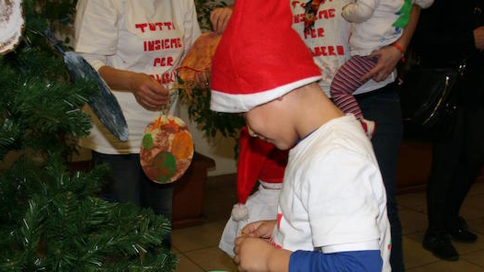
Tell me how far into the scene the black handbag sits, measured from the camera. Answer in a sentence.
The camera is separated from the black handbag by 245 centimetres.
